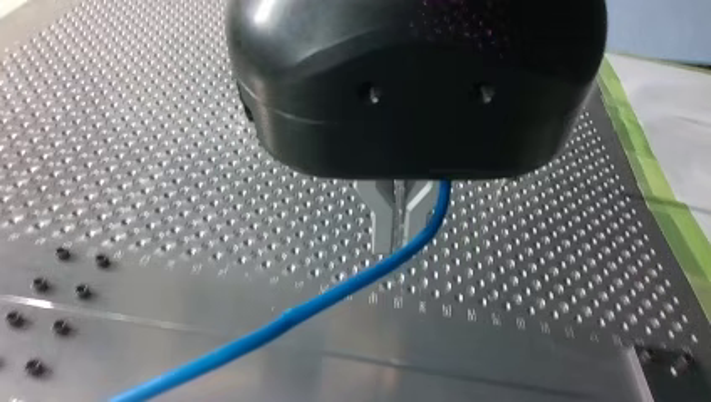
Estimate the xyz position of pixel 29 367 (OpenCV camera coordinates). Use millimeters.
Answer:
(-205, 93, 315)

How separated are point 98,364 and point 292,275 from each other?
0.15 meters

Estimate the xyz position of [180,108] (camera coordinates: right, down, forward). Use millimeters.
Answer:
(-196, -118, 553)

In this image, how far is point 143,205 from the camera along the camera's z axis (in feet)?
1.44

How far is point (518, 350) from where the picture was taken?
38.8 cm

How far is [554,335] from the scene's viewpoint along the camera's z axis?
1.328ft

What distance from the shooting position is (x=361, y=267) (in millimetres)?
425

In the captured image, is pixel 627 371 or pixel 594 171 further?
pixel 594 171

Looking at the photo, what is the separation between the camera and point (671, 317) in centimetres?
44.1

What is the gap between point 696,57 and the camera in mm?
936

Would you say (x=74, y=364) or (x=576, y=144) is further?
(x=576, y=144)

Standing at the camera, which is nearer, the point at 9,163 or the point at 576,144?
the point at 9,163

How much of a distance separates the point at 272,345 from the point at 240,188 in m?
0.17

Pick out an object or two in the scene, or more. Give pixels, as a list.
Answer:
- blue cable [352,282]

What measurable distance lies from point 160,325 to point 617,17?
1.01 m

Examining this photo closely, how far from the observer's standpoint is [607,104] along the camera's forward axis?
2.406 ft

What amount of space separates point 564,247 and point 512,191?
84 millimetres

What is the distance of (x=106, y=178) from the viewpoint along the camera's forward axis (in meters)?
0.45
